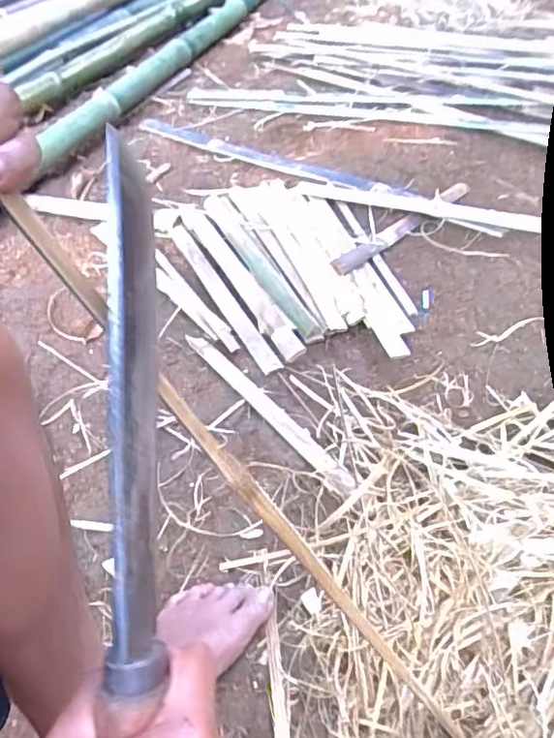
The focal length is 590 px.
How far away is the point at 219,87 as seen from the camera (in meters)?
1.494

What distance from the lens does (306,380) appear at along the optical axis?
0.826m

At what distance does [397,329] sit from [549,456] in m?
0.277

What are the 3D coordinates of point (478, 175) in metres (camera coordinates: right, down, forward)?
(0.391, -0.374, 1.146)

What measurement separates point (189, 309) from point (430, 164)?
0.595 metres

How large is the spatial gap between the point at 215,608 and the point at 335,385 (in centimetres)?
34.1

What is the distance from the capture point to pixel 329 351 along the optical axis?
34.38 inches

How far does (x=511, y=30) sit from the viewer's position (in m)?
1.728

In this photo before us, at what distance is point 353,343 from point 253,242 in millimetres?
272

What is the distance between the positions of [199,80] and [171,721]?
5.280ft

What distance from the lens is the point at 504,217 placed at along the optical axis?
1.021 meters

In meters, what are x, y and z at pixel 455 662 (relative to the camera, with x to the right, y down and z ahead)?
(0.169, 0.278, 0.559)

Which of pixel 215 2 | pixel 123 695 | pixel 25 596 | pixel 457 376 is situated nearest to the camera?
pixel 123 695

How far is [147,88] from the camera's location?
5.066ft

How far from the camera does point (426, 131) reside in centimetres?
124.5

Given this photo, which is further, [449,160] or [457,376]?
[449,160]

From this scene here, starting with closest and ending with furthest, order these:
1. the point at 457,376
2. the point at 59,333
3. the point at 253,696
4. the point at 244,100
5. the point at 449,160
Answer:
the point at 253,696 < the point at 457,376 < the point at 59,333 < the point at 449,160 < the point at 244,100

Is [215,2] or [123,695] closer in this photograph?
[123,695]

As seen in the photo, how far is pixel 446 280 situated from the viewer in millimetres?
941

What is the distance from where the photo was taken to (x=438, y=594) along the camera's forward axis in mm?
601

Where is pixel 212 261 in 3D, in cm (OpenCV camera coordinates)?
(-10.9, -18.3, 100.1)

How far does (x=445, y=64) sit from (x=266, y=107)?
0.467 m

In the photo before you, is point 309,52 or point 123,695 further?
point 309,52
